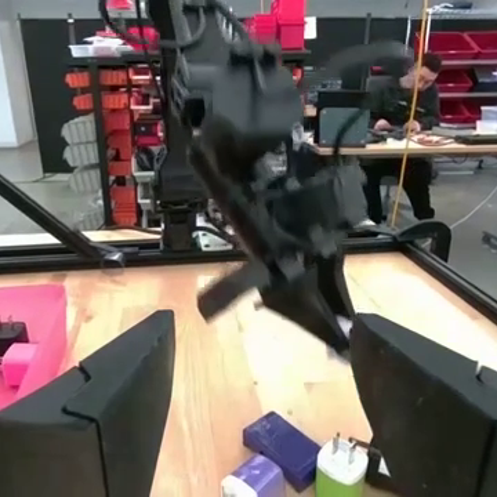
Aligning the claw with the green-and-white plug adapter in the end effector's frame takes 73 mm to the right and 180 mm down.
Counting only the direction the gripper points, the green-and-white plug adapter is ahead of the jaw tips by 134 mm.
